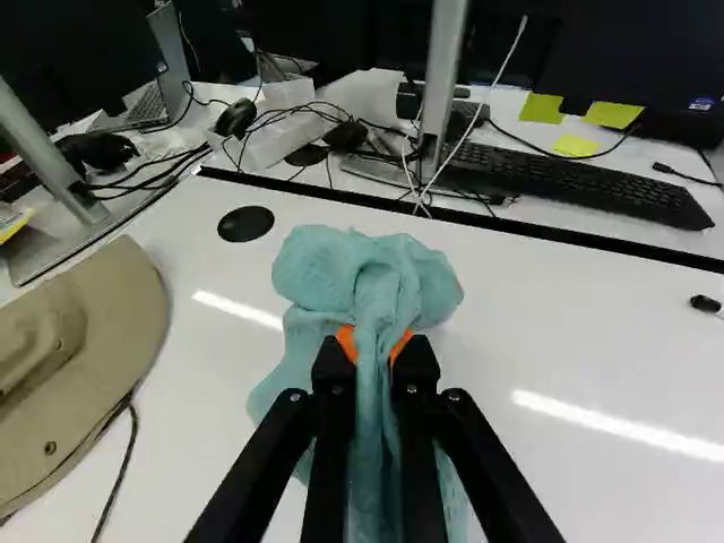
Query: please estimate depth for pixel 269,200
Result: 47.7 centimetres
Query: please estimate depth for pixel 249,164
Result: 51.6 centimetres
Query: please estimate depth for pixel 672,275
Result: 37.4 centimetres
